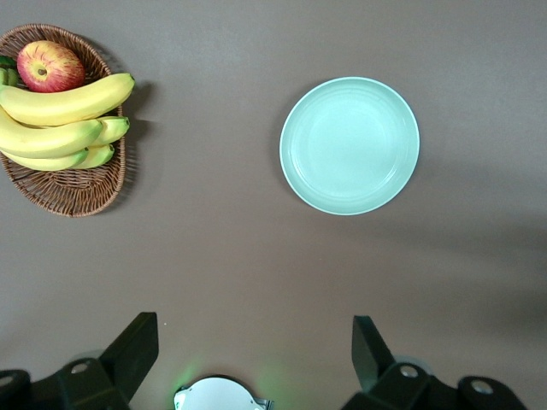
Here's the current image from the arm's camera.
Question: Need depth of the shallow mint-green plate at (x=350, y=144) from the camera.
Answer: Around 19.5in.

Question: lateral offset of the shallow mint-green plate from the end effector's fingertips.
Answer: Right: 4.8in.

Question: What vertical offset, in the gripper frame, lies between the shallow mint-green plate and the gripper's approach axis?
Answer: Up: 5.1in.

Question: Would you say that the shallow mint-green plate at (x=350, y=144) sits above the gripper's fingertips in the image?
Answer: Yes.

